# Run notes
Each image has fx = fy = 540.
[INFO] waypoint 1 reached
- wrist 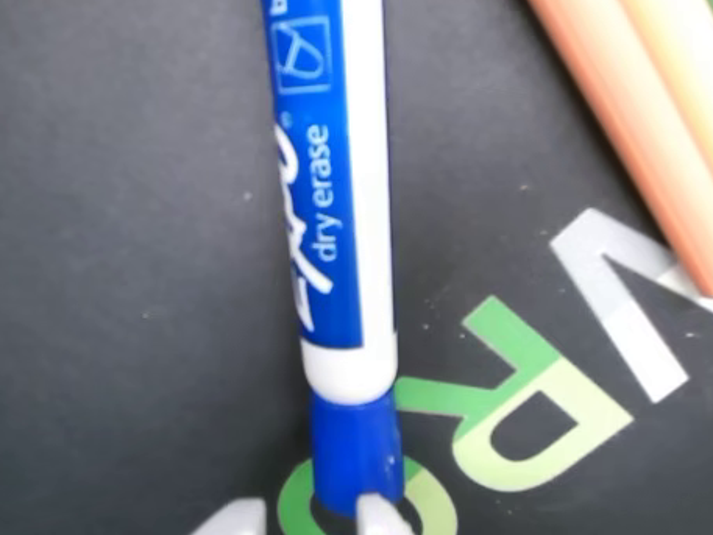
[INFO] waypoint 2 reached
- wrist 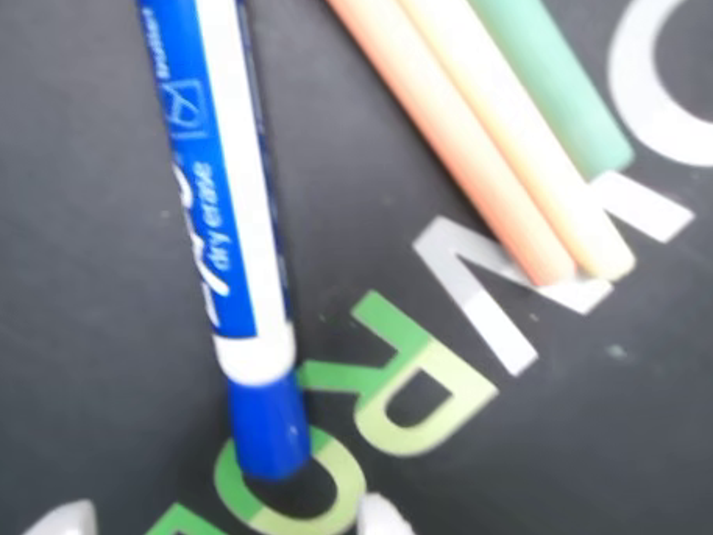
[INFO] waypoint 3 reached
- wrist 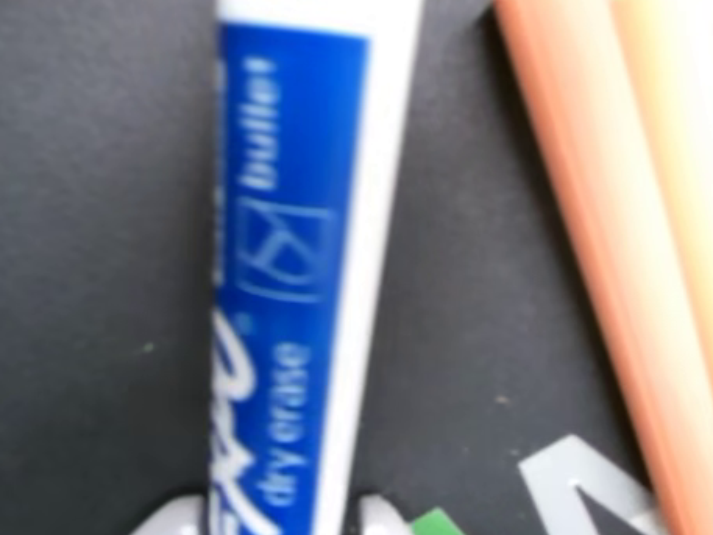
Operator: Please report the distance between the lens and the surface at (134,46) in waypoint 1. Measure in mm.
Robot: 89
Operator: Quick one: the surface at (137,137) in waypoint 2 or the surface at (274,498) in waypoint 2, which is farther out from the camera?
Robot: surface at (274,498) in waypoint 2
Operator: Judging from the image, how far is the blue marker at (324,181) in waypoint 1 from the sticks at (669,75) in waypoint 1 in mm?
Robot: 52
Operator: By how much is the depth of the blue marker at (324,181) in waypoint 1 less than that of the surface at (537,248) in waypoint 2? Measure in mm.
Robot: 32
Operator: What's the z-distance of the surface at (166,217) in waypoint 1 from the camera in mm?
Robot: 99
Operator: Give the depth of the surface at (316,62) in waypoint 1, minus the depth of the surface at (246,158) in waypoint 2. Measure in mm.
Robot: -25
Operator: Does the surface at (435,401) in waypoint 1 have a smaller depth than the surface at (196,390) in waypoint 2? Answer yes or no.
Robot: yes
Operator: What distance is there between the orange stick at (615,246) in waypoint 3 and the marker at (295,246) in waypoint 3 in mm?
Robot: 36
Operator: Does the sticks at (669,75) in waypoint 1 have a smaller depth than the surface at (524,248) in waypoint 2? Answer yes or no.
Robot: yes
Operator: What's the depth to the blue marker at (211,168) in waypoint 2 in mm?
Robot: 95
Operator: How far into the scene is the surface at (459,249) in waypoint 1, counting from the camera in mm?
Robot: 100
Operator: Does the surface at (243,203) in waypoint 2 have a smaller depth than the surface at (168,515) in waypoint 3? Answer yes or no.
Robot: no
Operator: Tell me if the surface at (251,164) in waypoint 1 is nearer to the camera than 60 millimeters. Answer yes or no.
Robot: no
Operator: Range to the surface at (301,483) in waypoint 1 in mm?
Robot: 120
